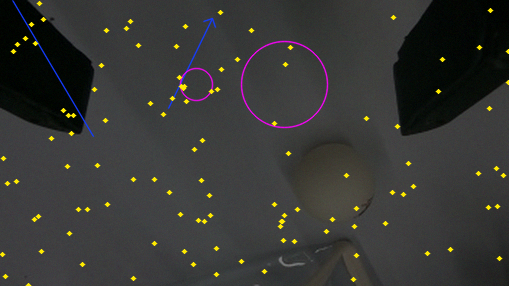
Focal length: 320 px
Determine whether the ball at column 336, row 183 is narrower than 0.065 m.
Yes
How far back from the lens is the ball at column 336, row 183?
Looking through the camera, the ball at column 336, row 183 is about 0.142 m away.
